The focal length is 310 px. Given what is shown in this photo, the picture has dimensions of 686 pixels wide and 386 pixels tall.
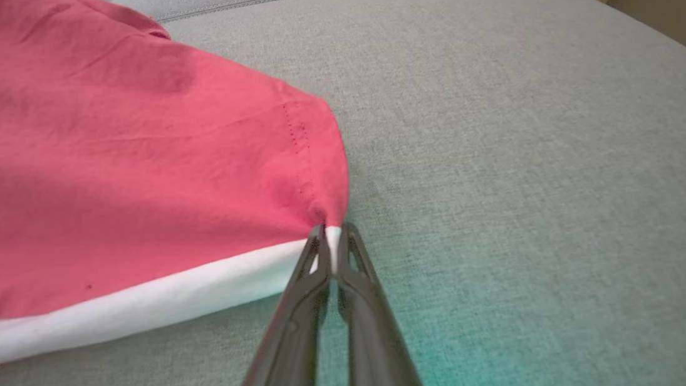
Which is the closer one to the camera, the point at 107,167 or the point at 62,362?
the point at 62,362

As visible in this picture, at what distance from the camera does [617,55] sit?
21.9cm

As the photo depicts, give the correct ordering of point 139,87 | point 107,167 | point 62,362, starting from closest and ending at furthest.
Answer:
1. point 62,362
2. point 107,167
3. point 139,87

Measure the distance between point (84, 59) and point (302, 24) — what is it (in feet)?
0.551

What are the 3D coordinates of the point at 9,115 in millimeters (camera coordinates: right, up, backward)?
(-159, 37, -136)

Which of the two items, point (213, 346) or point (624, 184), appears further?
point (624, 184)

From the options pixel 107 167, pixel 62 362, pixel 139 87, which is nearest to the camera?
pixel 62 362

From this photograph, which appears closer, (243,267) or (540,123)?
(243,267)

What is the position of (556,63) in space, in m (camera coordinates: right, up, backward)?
(0.141, 0.085, -0.209)

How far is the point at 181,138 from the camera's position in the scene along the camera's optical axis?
0.468 ft

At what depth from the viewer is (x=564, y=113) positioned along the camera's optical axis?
0.572 feet

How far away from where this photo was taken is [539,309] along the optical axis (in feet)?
0.366

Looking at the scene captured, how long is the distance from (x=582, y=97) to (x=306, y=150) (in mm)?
167

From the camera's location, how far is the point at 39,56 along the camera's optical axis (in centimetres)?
14.8

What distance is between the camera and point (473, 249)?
0.412 feet

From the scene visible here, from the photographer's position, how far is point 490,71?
0.667 feet

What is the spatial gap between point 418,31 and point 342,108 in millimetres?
116

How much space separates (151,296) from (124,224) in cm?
3.5

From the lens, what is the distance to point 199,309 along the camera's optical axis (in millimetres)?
110

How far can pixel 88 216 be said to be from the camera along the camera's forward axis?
0.121 metres

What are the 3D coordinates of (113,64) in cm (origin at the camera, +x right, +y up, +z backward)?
(-11.8, 6.6, -15.4)

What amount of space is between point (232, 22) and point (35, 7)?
0.513 feet

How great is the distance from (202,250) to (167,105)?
0.261ft
